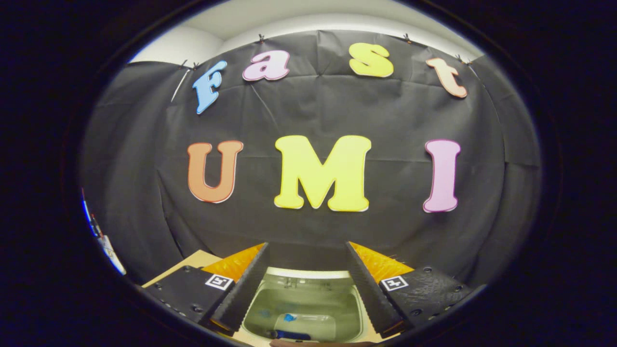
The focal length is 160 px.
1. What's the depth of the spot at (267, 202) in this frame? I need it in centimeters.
56.5 cm
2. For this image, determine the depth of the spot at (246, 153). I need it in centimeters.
55.8 cm
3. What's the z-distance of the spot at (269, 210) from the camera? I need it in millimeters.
567 mm
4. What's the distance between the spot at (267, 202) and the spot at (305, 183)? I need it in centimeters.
17.0 cm
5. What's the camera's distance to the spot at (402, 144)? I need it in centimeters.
45.8 cm
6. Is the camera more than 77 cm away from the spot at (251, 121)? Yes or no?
No
